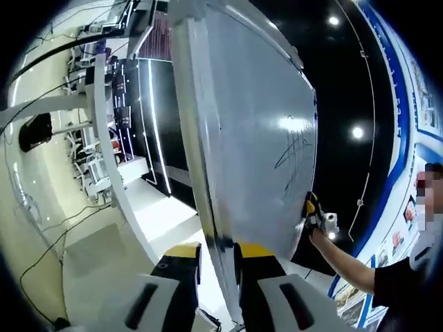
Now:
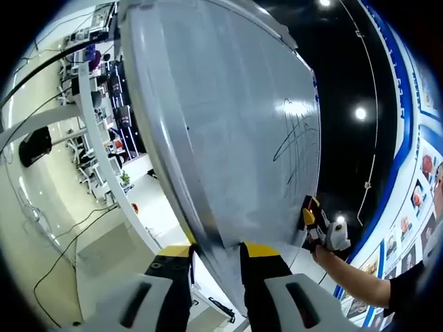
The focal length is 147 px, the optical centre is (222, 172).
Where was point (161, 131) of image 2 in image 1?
[205, 124]
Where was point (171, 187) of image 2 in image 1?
[205, 175]
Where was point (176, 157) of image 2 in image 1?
[213, 149]
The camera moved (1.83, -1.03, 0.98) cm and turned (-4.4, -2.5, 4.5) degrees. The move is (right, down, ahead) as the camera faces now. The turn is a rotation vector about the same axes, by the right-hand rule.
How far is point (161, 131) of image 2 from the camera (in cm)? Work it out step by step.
Same point in image 1: (205, 124)
Lens distortion: too large to triangulate
Depth by eye ≈ 5.6 cm
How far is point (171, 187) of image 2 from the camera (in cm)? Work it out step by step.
Same point in image 1: (205, 175)
Lens distortion: small
With the camera's turn undone = (205, 175) rotated by (4.4, 2.5, -4.5) degrees = (211, 165)
Shift in x = 211 − 171 = 40 px
Pixels from centre = 211 − 222 = -11 px
Depth = (focal length × move right − pixels from centre × move ahead) / shift = (147 × 1.83 − (-11) × 0.98) / 40 = (269.01 − (-10.78)) / 40 = 279.79 / 40 = 7.0 cm
